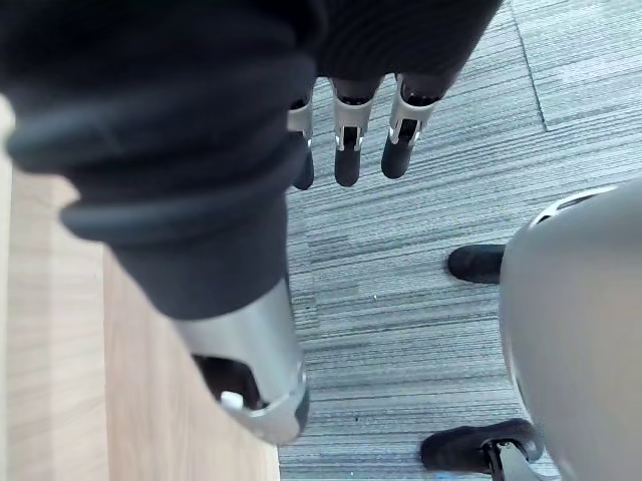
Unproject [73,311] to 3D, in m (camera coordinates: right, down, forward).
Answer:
(-0.491, 0.122, 0.633)

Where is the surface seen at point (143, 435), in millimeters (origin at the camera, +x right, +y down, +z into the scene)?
(-343, 378, 628)

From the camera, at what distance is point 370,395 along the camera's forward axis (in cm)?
57.7

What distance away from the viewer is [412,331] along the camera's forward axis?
1.860 ft

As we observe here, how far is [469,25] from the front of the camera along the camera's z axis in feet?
0.215

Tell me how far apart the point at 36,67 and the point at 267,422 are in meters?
0.086

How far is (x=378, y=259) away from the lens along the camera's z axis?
60.0 centimetres

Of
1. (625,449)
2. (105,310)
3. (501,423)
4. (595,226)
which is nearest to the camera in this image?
(625,449)

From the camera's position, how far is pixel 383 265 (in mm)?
596

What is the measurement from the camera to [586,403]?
0.137m

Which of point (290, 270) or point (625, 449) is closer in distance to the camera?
point (625, 449)

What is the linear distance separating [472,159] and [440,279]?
0.760 ft

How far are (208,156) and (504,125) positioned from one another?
674 millimetres

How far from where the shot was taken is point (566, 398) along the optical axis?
14.8 cm

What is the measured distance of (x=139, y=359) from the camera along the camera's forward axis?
651 mm

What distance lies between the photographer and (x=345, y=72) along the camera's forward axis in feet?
0.250

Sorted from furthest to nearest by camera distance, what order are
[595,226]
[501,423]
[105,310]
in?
[105,310] > [501,423] > [595,226]

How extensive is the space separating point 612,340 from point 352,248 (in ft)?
1.622

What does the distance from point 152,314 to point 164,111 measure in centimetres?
71.3

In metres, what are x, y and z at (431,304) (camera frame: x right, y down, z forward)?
(0.224, 0.096, 0.562)

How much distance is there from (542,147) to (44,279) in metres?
0.958

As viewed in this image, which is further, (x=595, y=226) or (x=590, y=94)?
(x=590, y=94)

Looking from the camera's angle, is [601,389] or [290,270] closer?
[601,389]
